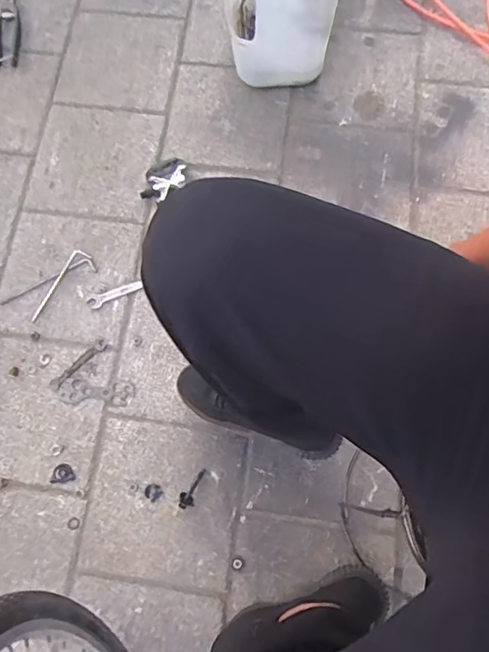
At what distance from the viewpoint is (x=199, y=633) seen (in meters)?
0.733

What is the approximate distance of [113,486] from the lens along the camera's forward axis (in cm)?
80.2

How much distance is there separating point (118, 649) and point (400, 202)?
34.57 inches

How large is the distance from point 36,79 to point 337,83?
61.9 cm

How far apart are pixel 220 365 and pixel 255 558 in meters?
0.511

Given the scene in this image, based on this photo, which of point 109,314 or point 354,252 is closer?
point 354,252

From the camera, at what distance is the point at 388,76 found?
103.8 centimetres

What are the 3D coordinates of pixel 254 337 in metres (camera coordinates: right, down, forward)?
(0.007, 0.009, 0.352)

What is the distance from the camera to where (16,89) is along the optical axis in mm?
1017

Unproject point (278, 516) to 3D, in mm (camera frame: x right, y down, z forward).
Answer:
(55, 306, 785)

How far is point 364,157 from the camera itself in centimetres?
98.0

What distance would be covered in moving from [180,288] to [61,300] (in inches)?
24.96

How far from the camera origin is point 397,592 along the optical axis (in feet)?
2.459

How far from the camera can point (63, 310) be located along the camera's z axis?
894mm

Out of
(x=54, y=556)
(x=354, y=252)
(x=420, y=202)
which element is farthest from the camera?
(x=420, y=202)

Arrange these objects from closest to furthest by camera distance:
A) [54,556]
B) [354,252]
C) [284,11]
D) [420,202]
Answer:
1. [354,252]
2. [54,556]
3. [284,11]
4. [420,202]

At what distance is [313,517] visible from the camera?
783mm

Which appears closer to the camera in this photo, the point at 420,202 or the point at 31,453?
the point at 31,453

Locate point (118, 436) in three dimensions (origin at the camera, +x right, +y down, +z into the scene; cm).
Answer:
(-21.2, 18.7, 82.4)

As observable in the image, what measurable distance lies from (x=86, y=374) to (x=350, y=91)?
76.4cm

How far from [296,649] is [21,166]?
37.26 inches

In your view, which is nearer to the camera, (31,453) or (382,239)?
(382,239)

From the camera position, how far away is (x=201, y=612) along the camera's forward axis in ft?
2.439
